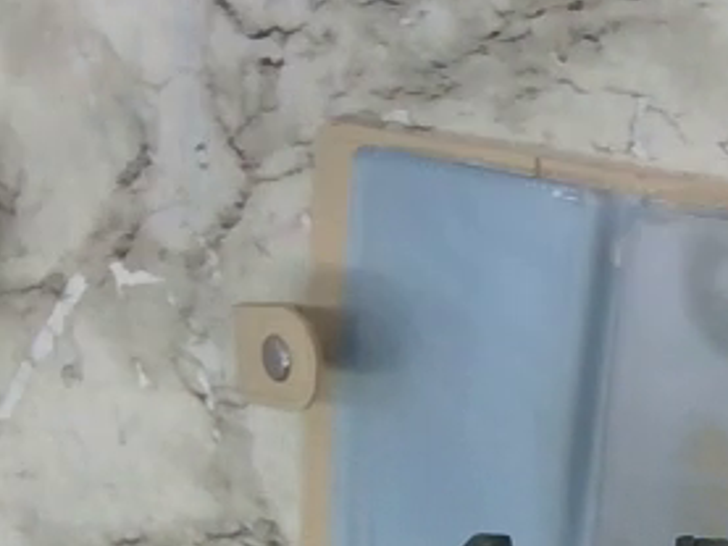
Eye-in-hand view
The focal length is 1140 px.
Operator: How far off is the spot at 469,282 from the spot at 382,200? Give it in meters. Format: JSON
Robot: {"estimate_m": 0.029}
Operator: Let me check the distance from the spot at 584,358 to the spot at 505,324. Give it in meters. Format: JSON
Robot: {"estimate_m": 0.019}
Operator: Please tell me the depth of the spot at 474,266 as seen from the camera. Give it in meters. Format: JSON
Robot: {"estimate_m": 0.226}
